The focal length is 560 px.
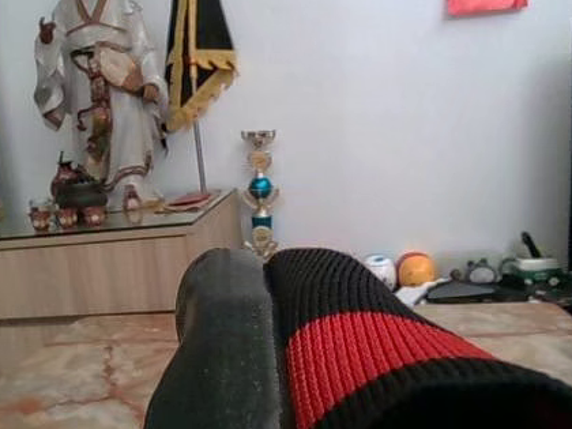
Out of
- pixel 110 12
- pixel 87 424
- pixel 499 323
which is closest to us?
pixel 87 424

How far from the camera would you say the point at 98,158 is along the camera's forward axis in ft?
4.543

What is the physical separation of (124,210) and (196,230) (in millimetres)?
311

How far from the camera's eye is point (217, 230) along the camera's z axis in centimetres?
120.6

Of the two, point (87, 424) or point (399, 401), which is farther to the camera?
point (87, 424)

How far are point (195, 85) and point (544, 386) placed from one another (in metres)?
1.441

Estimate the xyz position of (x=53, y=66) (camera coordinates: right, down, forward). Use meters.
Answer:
(-0.617, -0.395, 1.425)

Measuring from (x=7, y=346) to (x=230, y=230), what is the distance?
57.1cm

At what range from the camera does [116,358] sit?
786mm

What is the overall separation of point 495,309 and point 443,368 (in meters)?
0.919

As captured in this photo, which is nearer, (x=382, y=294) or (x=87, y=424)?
(x=382, y=294)

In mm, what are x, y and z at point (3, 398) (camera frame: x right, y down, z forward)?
(-360, 234, 661)

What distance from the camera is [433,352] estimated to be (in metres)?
0.078

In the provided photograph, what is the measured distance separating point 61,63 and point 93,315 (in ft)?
2.431

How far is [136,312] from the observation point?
103.6 cm

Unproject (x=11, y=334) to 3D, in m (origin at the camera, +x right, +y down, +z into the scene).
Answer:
(-0.562, 0.246, 1.071)

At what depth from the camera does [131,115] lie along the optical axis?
1.401 metres

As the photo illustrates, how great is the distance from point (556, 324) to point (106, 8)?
4.038 ft

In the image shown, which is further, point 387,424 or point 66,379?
point 66,379

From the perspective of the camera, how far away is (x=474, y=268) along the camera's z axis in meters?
1.518

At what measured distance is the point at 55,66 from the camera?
1.425 metres

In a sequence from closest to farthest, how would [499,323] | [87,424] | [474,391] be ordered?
[474,391], [87,424], [499,323]

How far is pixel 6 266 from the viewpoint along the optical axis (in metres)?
1.045
